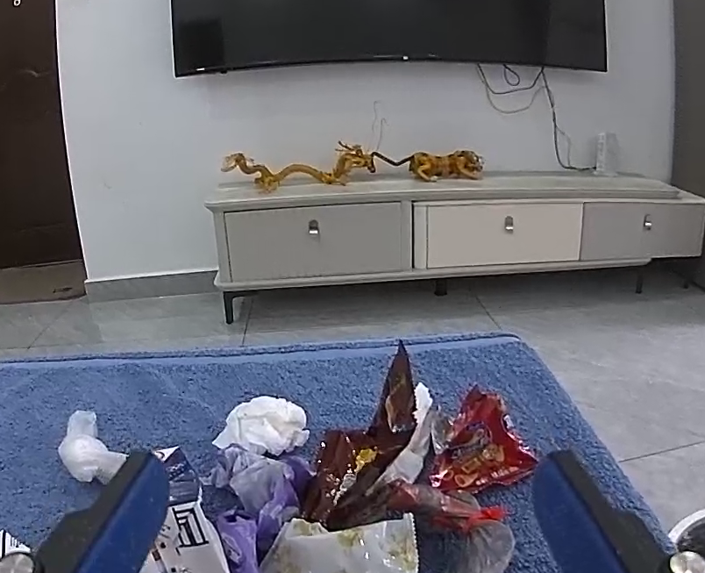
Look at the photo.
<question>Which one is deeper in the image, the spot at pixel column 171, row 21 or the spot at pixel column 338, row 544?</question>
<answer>The more distant is the spot at pixel column 171, row 21.</answer>
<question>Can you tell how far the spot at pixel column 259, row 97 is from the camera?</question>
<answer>Close to 178 cm.</answer>
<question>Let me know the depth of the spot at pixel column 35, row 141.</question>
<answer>231 cm or so.</answer>
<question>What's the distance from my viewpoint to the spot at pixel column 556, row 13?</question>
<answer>About 169 cm from the camera.</answer>
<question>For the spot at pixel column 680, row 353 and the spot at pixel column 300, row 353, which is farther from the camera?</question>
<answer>It would be the spot at pixel column 680, row 353.</answer>
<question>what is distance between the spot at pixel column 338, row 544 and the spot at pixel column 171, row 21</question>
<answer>It comes to 179 cm.</answer>
